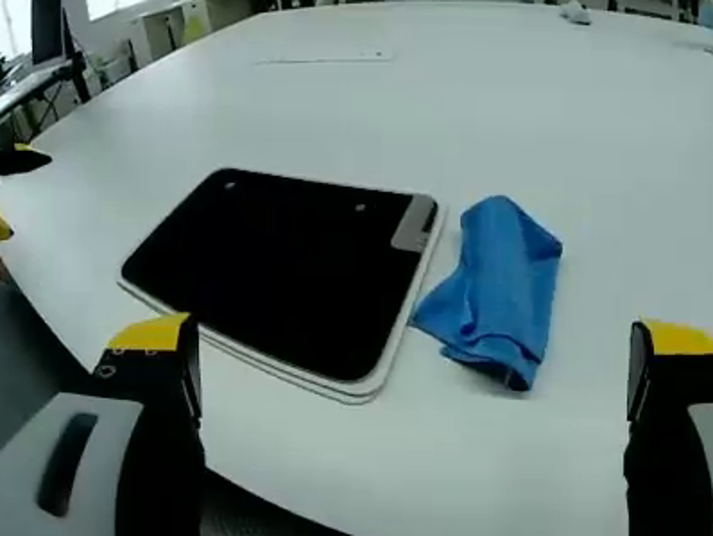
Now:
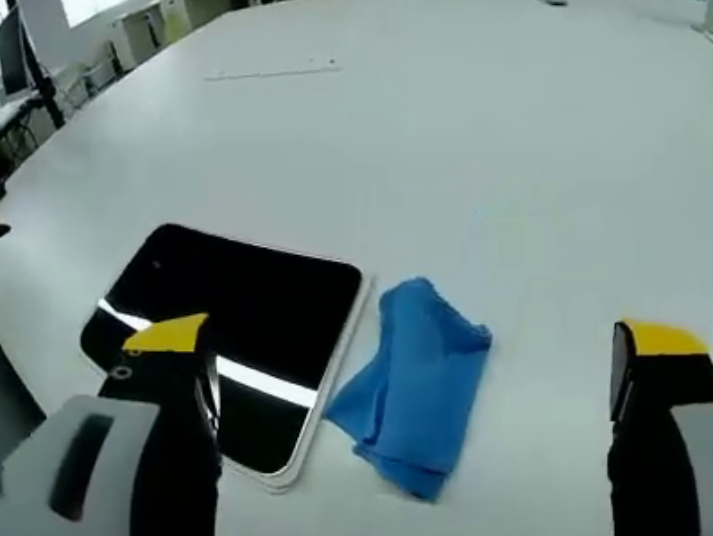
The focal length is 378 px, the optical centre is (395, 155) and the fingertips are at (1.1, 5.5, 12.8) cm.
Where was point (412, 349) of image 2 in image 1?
[498, 254]
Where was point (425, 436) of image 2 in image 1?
[518, 327]
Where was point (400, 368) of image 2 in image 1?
[489, 270]
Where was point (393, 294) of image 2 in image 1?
[475, 210]
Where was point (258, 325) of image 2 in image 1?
[328, 254]
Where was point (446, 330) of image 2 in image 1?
[528, 238]
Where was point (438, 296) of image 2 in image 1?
[518, 210]
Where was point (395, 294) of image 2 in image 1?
[477, 210]
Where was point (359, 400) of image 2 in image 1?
[447, 303]
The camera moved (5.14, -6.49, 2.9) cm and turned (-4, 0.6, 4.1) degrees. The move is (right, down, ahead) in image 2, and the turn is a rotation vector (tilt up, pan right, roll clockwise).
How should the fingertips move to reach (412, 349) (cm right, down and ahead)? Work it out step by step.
Match in image 1: (498, 254)
Lens distortion: too large to triangulate
Depth ≈ 17.5 cm
Right of the camera ≈ 0.9 cm
Down from the camera ≈ 9.9 cm
From the fingertips = (right, down, depth) - fingertips = (0.9, 9.9, 17.5) - (1.1, 5.5, 12.8) = (-0.2, 4.4, 4.7) cm
Would closing now pinch that exact spot? no
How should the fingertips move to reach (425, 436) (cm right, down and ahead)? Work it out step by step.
Match in image 1: (518, 327)
Lens distortion: too large to triangulate
Depth ≈ 14.3 cm
Right of the camera ≈ 1.4 cm
Down from the camera ≈ 13.4 cm
From the fingertips = (right, down, depth) - fingertips = (1.4, 13.4, 14.3) - (1.1, 5.5, 12.8) = (0.3, 7.9, 1.5) cm
Would closing now pinch that exact spot? no
